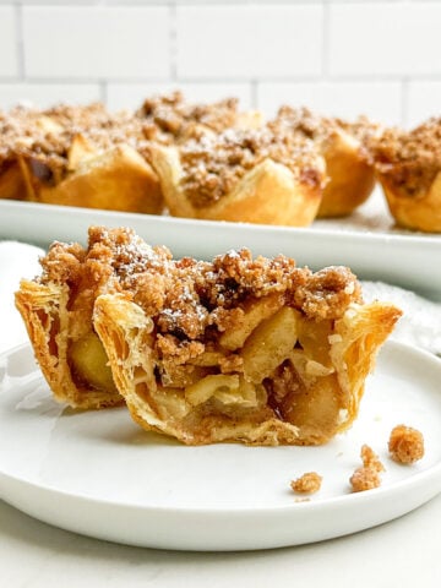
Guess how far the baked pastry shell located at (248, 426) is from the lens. 38.1 centimetres.
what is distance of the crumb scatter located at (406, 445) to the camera 36.0 centimetres.
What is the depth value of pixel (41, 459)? 36.2 centimetres.
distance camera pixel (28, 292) 39.4 centimetres.
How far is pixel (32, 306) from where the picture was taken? 39.6 centimetres.
